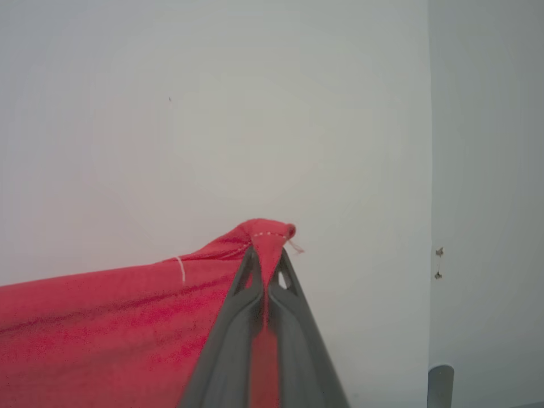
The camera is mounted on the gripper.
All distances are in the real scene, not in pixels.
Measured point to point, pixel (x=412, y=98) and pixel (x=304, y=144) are 18.0 cm apart.
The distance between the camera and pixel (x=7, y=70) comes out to 33.8 cm.
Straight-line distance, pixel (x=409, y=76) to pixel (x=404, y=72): 1.1 cm.
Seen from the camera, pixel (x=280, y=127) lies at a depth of 41.2 cm.
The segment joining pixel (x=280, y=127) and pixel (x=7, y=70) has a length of 36.8 cm.
